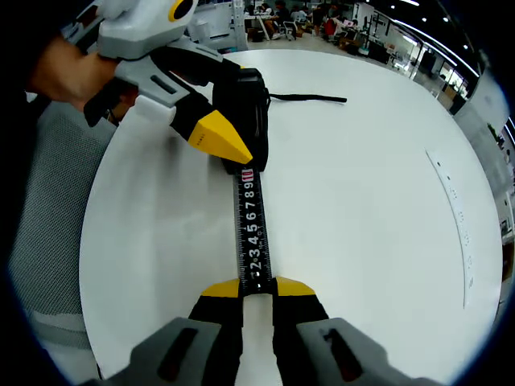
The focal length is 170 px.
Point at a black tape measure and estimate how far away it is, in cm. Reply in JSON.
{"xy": [254, 267], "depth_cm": 11.3}
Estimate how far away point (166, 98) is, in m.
0.088
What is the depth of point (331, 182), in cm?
16.1
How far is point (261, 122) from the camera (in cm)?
12.5
